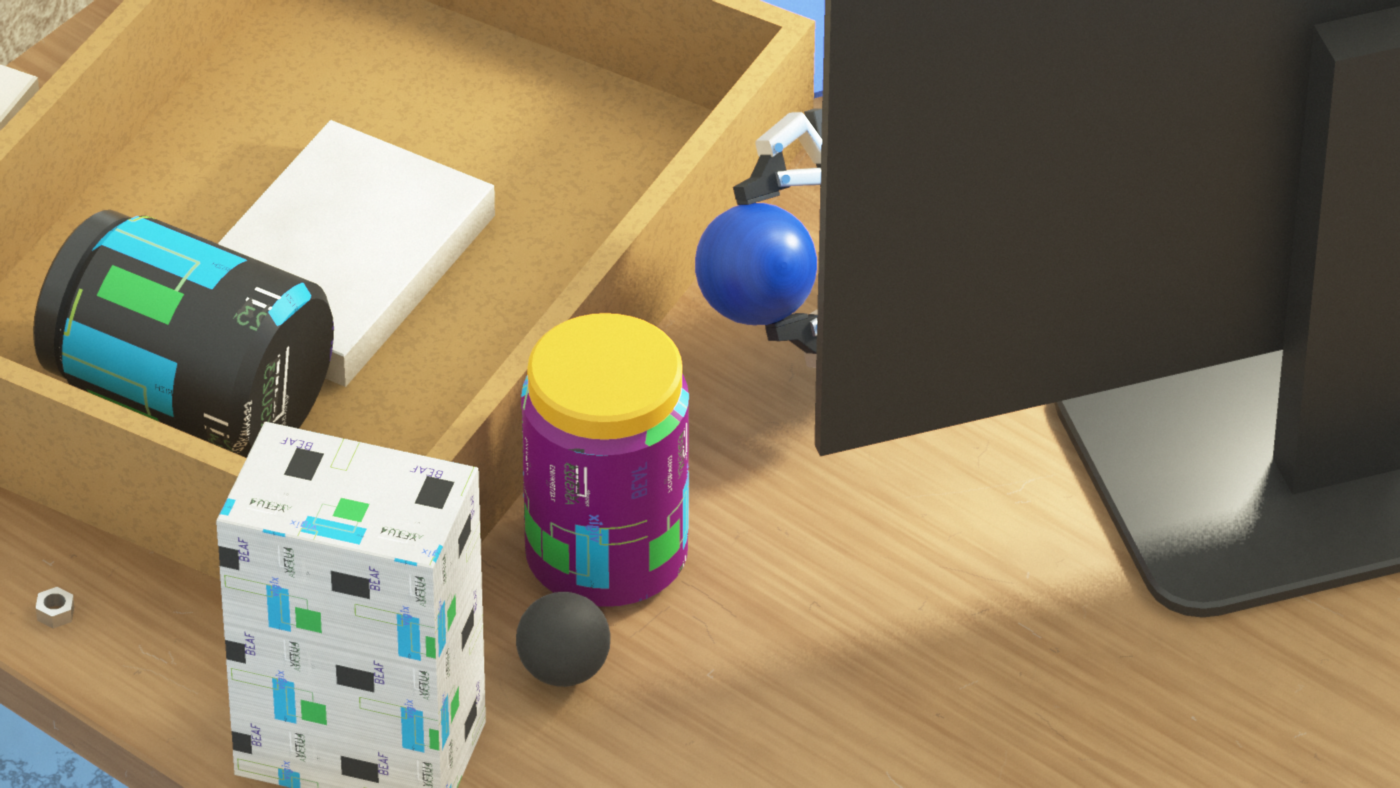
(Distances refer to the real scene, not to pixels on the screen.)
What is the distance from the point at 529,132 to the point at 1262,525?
17.33 inches

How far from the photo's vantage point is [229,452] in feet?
9.502

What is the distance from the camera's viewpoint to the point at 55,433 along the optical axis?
115.58 inches

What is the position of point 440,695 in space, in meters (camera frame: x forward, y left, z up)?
(2.784, 0.113, -0.131)

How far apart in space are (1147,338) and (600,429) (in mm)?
257

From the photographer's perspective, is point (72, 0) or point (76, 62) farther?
point (72, 0)

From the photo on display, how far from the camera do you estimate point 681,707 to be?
2888 mm

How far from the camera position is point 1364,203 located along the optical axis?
2.849 metres

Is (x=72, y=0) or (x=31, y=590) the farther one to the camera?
(x=72, y=0)

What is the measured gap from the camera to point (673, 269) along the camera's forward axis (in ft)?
10.023

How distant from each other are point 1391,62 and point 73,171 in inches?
26.90

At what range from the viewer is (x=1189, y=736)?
2.877 m

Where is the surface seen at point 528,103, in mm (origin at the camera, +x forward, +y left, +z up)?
(3170, 85, 144)

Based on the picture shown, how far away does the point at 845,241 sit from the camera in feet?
9.183

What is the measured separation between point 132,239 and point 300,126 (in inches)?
8.16

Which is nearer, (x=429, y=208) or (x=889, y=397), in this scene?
(x=889, y=397)

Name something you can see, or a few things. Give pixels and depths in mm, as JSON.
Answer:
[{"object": "nut", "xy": [51, 601], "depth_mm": 2928}, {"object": "ball", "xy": [755, 264], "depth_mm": 2928}]

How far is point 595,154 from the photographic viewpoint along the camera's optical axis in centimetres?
314.4
